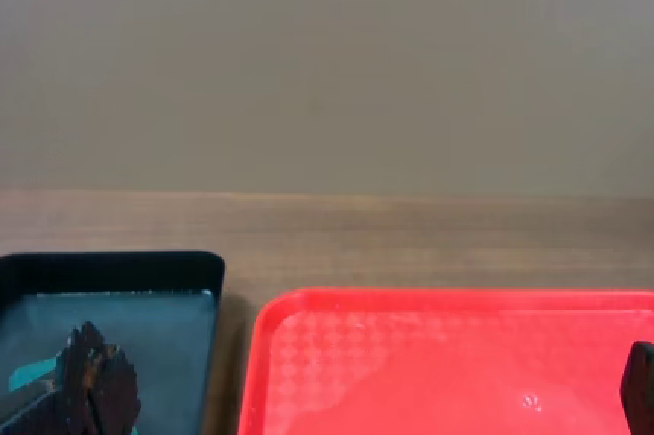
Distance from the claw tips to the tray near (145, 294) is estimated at 38.0 centimetres.
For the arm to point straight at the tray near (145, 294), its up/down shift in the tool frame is 18.6 centimetres down.
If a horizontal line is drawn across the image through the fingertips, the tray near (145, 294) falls above it.
